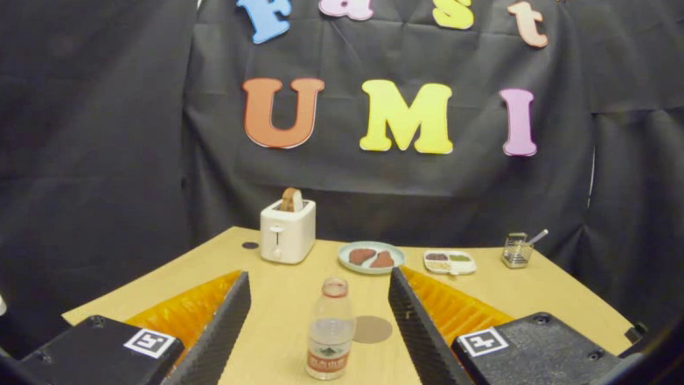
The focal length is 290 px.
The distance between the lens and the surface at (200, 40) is 935 mm.
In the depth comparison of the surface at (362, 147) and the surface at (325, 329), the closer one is the surface at (325, 329).
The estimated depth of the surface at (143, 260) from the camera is 842 mm.
